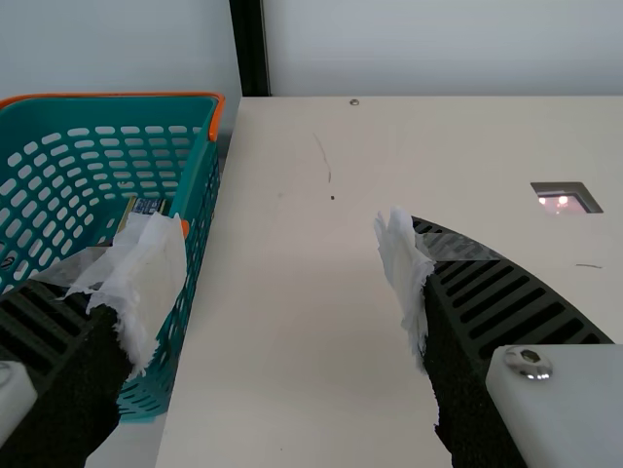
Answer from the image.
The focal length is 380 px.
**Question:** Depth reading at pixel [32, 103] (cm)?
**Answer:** 47.4

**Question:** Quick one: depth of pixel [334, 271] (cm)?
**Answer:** 35.8

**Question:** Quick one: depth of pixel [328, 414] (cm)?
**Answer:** 27.7

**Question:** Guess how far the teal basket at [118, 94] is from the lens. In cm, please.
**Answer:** 48.3

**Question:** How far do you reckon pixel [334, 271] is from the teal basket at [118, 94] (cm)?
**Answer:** 36.5

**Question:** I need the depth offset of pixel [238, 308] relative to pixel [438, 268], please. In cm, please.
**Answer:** 23.7

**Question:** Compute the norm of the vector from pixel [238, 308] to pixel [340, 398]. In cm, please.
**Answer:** 11.4

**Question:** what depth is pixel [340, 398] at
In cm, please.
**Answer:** 28.4

